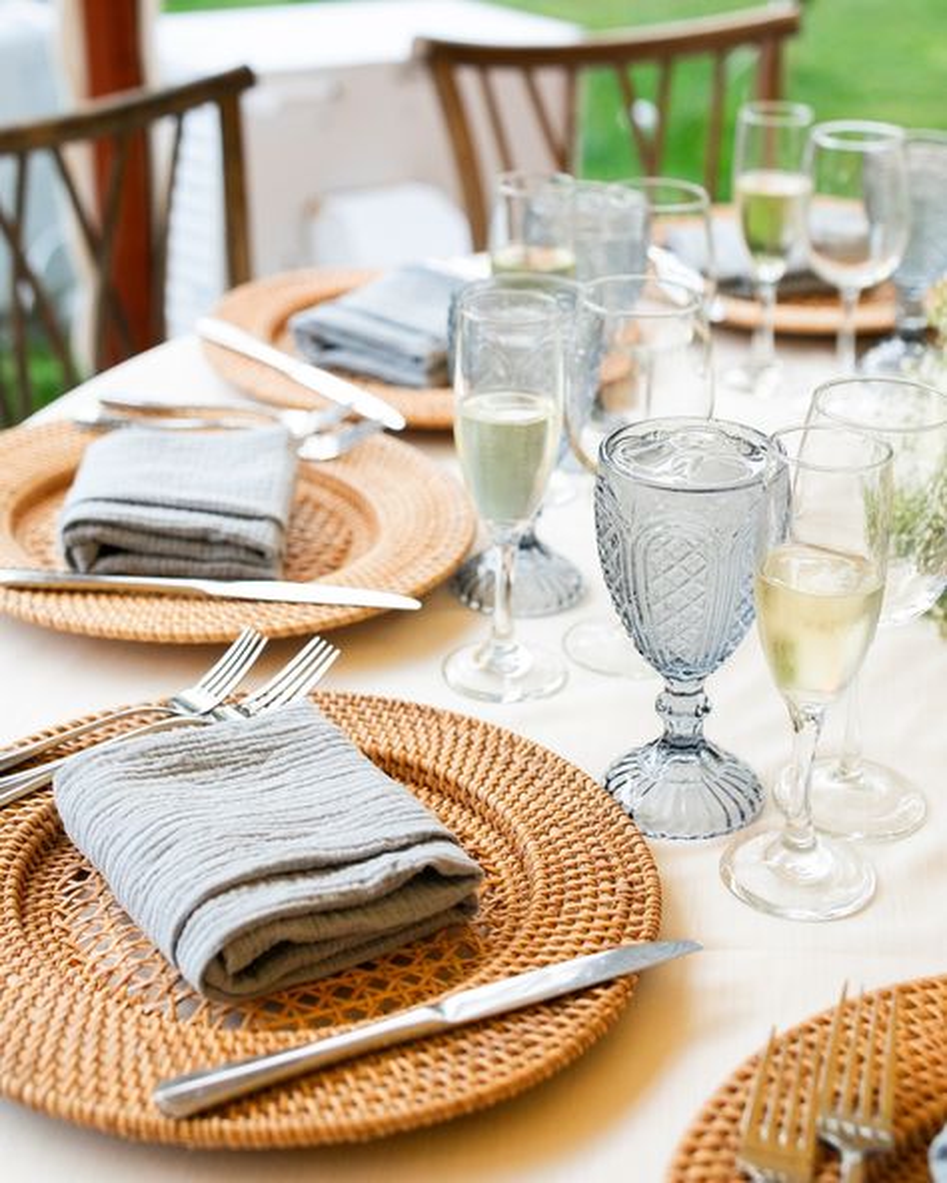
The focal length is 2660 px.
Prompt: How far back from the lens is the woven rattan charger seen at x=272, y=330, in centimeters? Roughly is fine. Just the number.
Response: 177

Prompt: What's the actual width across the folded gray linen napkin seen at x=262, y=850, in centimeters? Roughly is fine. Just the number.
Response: 12

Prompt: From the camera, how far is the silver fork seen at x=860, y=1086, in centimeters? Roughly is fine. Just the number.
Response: 96

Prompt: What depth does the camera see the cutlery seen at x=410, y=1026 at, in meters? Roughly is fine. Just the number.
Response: 0.99

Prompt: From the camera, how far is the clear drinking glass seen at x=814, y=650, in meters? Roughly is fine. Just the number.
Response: 1.07

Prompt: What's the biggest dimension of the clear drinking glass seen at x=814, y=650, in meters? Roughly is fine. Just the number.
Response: 0.20

